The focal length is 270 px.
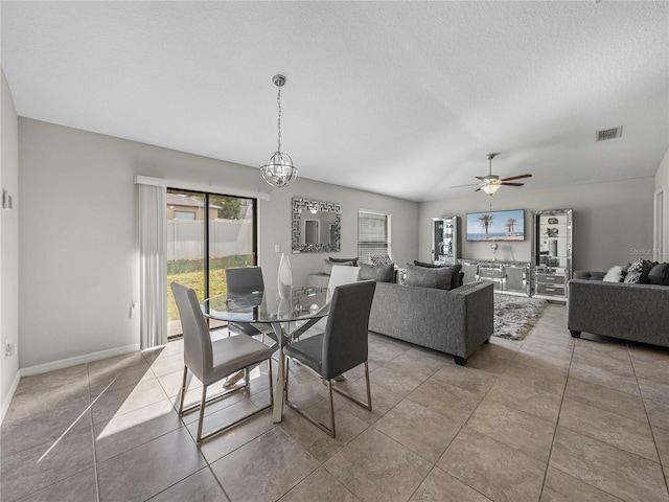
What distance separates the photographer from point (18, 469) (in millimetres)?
1478

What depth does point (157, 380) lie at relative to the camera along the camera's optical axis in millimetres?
2451

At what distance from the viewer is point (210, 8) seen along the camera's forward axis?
1.70 meters

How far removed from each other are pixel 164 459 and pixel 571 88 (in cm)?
446

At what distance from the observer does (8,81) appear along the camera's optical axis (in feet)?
6.94

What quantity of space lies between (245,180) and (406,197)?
4376mm

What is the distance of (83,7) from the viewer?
1.64 m

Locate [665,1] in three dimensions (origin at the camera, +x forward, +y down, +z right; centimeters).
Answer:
(177, -165, 218)

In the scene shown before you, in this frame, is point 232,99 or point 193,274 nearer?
point 232,99

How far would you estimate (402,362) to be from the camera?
2.78 meters

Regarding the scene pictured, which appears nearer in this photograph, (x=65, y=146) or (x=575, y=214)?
(x=65, y=146)

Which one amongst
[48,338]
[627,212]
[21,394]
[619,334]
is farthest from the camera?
[627,212]

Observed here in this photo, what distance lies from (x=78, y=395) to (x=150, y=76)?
269cm

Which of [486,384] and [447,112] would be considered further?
[447,112]

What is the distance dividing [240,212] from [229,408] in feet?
9.37

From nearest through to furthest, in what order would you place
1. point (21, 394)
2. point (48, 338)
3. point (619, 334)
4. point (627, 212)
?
point (21, 394) → point (48, 338) → point (619, 334) → point (627, 212)

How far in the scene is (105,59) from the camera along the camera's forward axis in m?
2.01

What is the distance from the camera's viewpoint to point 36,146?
2.57 m

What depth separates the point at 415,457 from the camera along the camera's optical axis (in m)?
1.55

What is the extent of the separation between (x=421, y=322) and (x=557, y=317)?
9.97 feet

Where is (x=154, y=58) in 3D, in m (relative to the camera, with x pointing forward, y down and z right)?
(2.04, -1.47, -1.37)

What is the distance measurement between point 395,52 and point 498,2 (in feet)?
2.33

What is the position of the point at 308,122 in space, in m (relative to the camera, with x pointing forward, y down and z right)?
(3.18, -1.52, -0.30)
